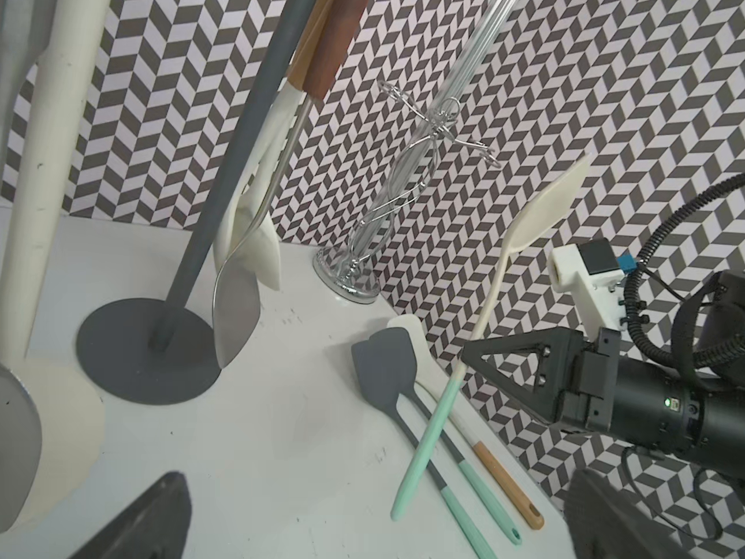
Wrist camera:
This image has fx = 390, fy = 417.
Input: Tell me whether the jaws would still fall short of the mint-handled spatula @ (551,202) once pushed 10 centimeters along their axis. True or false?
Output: True.
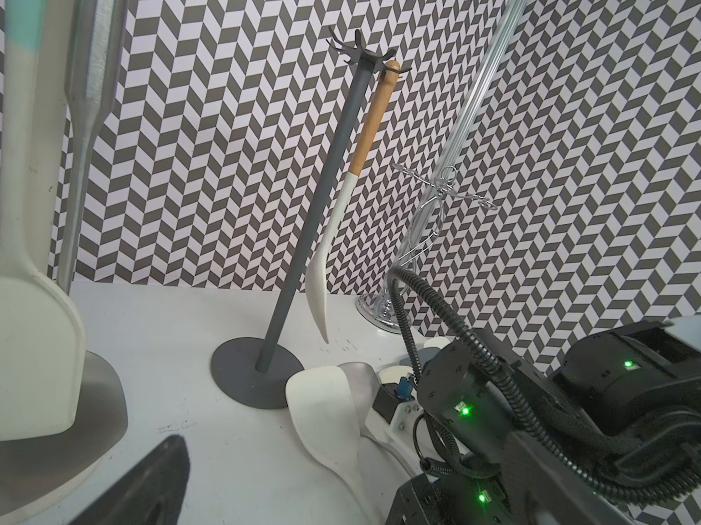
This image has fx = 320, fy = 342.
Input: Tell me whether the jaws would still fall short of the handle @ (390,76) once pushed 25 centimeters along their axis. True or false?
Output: True.
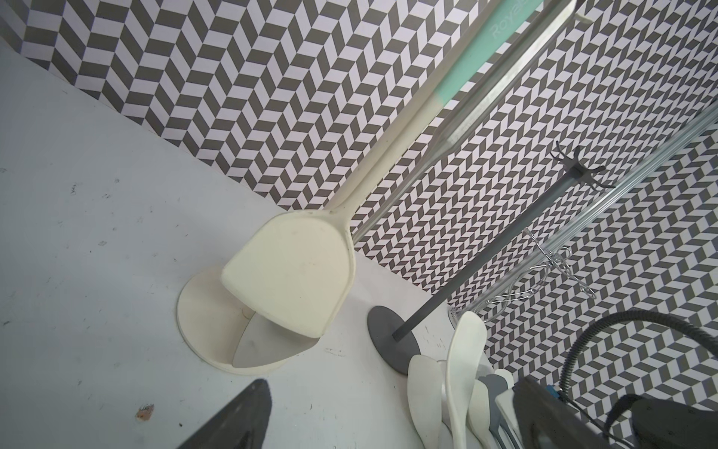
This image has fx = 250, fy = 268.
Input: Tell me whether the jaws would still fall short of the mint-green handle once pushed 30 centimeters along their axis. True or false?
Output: False.
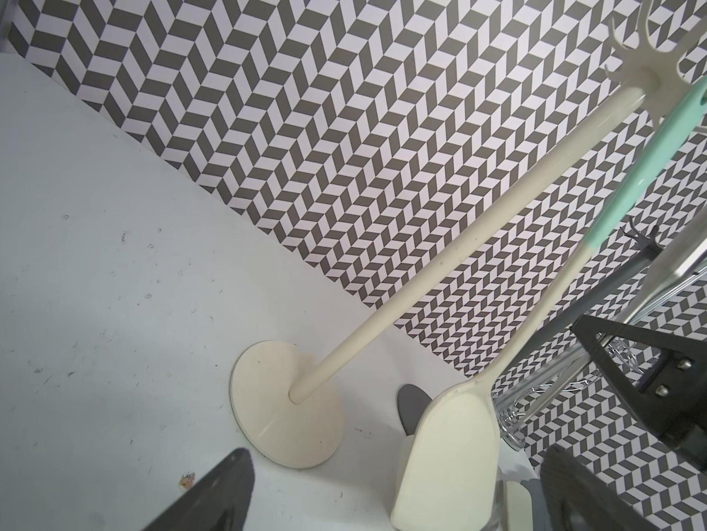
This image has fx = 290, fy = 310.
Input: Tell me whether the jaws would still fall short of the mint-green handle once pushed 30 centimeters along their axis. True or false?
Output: False.
